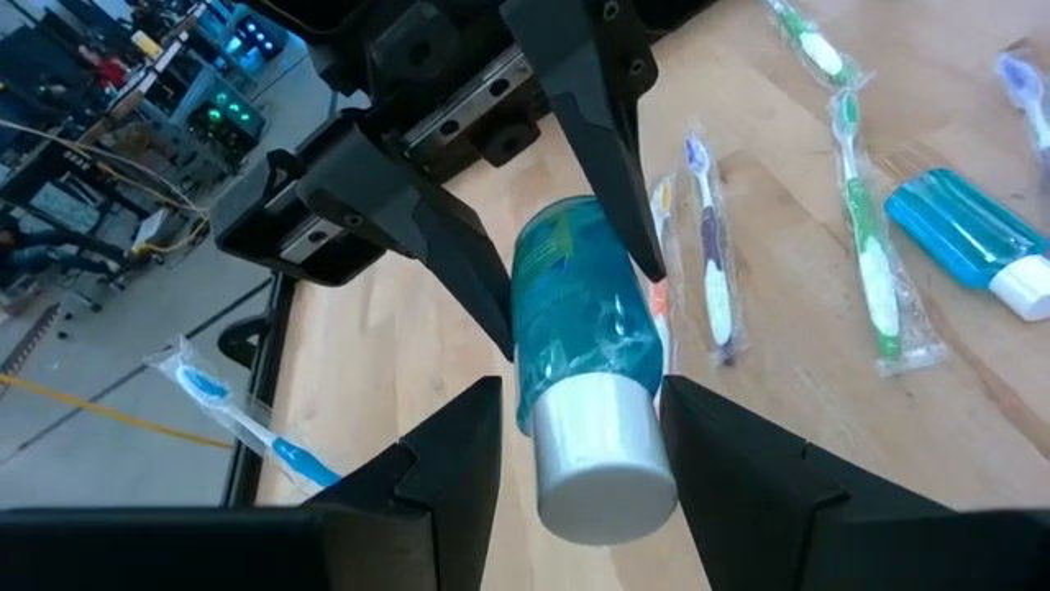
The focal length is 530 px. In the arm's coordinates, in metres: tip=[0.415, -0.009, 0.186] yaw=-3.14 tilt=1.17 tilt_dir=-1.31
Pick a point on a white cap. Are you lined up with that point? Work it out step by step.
White cap: at (607, 494)
Going straight down, the gripper lands at: (578, 393)
Offset right in the image ~ 0.006 m
Offset up in the image ~ -0.024 m
Image right, in the arm's axes = (cos(yaw), sin(yaw)) = (cos(-3.14), sin(-3.14)) = (-1.000, -0.002)
Image up, in the arm's axes = (-sin(yaw), cos(yaw)) = (0.002, -1.000)
Move = offset right * image right + offset up * image up = 0.006 * (-1.000, -0.002) + (-0.024) * (0.002, -1.000) = (-0.006, 0.024) m
Target = tip + move = (0.415, -0.009) + (-0.006, 0.024) = (0.409, 0.015) m
Length of the move = sqrt((-0.006)**2 + 0.024**2) = 0.025 m
Lined up (within 0.02 m)? 0.025 >= 0.02, so no
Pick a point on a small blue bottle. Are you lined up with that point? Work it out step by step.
Small blue bottle: at (978, 240)
Going straight down, the gripper lands at: (578, 393)
Offset right in the image ~ 0.135 m
Offset up in the image ~ 0.130 m
Image right, in the arm's axes = (cos(yaw), sin(yaw)) = (cos(-3.14), sin(-3.14)) = (-1.000, -0.002)
Image up, in the arm's axes = (-sin(yaw), cos(yaw)) = (0.002, -1.000)
Move = offset right * image right + offset up * image up = 0.135 * (-1.000, -0.002) + 0.130 * (0.002, -1.000) = (-0.135, -0.130) m
Target = tip + move = (0.415, -0.009) + (-0.135, -0.130) = (0.280, -0.139) m
Length of the move = sqrt((-0.135)**2 + (-0.130)**2) = 0.187 m
Lined up (within 0.02 m)? 0.187 >= 0.02, so no
